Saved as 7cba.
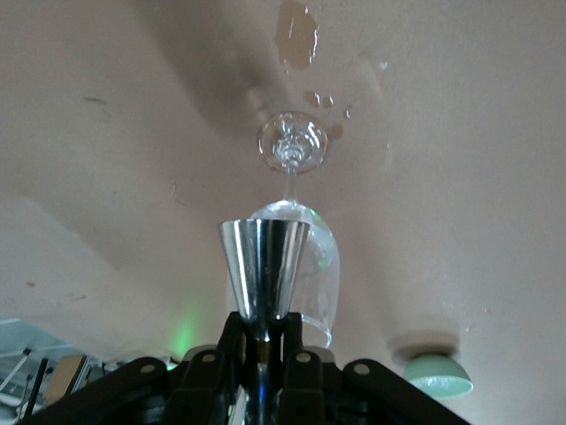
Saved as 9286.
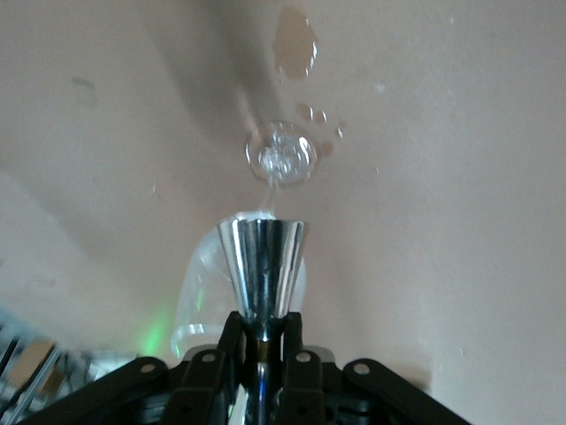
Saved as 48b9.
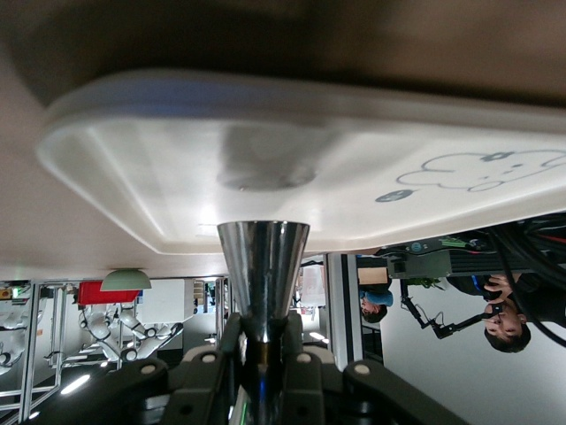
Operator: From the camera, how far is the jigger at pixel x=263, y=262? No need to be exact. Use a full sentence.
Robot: Measured from the camera, the jigger at pixel x=263, y=262 is 14 centimeters away.
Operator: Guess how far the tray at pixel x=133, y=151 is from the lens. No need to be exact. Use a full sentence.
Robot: The z-distance from the camera to the tray at pixel x=133, y=151 is 11 centimeters.
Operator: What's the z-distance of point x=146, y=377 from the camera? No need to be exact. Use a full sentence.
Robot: Point x=146, y=377 is at a depth of 11 centimeters.
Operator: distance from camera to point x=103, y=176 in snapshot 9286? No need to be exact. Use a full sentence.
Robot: Point x=103, y=176 in snapshot 9286 is at a depth of 38 centimeters.
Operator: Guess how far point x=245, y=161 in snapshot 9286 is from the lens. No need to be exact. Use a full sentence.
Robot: In camera coordinates, point x=245, y=161 in snapshot 9286 has a depth of 34 centimeters.
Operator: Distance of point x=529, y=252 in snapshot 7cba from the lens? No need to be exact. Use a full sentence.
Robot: From where the picture was taken, point x=529, y=252 in snapshot 7cba is about 44 centimeters away.
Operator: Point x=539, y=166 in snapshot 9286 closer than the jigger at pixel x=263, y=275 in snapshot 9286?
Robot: no
